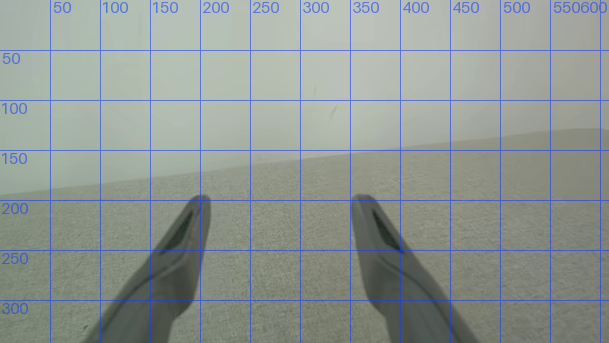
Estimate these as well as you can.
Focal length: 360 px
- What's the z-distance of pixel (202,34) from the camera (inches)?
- 17.4 in
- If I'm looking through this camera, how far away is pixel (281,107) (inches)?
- 20.4 in
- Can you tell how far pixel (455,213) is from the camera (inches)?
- 11.6 in
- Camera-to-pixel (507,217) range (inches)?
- 11.5 in
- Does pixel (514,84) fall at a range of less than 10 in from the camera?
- No
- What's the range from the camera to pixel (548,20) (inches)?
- 23.8 in
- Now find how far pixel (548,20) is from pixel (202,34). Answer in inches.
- 22.1 in
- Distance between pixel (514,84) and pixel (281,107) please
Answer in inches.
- 16.4 in
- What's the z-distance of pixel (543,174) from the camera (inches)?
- 14.7 in
